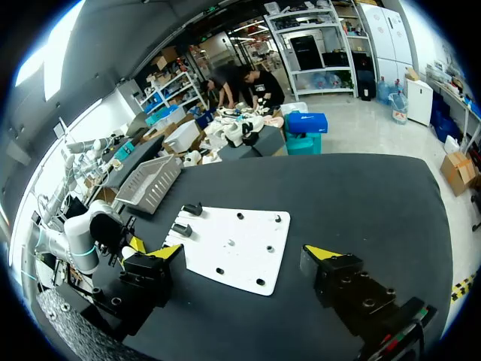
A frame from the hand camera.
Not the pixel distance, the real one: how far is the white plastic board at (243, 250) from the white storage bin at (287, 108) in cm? Around 154.5 centimetres
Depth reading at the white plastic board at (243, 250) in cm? Around 27.7 centimetres
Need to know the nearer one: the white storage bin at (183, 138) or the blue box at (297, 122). The blue box
